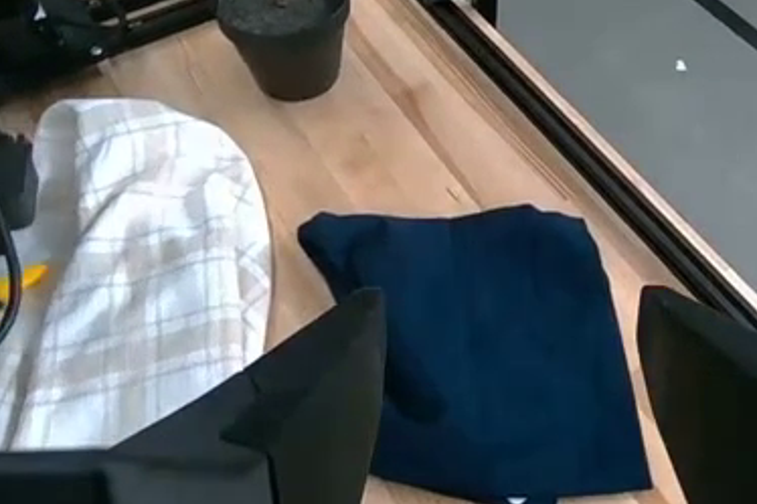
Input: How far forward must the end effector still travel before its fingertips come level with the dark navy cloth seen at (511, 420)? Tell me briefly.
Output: About 26.8 cm.
